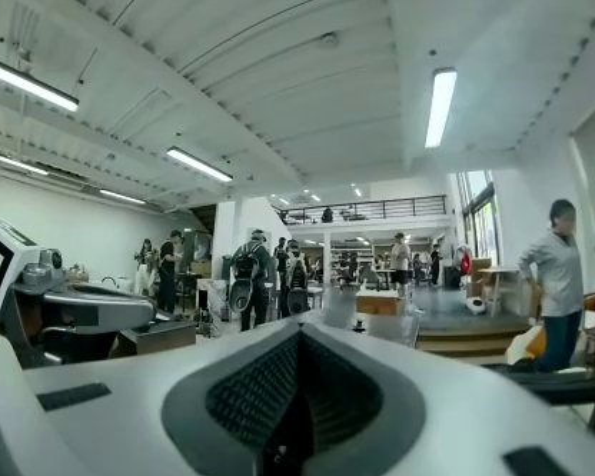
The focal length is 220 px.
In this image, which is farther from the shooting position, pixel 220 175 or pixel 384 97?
pixel 220 175

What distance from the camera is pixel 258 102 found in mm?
2001

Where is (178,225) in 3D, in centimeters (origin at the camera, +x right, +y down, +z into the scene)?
(-306.1, -30.0, 514.6)

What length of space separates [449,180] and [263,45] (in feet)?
18.107

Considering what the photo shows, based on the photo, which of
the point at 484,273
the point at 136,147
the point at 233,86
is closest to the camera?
the point at 233,86

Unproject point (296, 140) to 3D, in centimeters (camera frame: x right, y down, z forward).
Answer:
(-1.2, -132.7, 277.7)

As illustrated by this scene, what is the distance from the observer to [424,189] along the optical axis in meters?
4.974

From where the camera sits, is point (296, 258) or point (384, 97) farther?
point (296, 258)

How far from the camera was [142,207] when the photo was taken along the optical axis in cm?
458.3

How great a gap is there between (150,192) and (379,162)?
15.987 feet

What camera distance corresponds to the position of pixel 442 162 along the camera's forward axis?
2868 mm

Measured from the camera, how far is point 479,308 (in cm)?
284.8

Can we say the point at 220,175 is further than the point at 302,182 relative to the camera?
No

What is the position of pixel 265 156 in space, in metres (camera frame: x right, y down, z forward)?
(-0.467, -1.170, 2.960)

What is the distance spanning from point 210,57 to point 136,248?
4.801 m

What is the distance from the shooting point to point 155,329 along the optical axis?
46.87 inches

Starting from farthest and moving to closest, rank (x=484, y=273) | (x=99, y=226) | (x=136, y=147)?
(x=99, y=226)
(x=484, y=273)
(x=136, y=147)

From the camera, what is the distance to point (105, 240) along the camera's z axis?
13.442 ft

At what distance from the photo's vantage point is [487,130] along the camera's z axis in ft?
6.757

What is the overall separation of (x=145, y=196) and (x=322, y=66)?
4.726 metres

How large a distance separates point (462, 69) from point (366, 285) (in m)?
3.123

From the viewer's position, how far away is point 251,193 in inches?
166.48

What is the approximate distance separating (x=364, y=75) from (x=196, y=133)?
7.102 ft
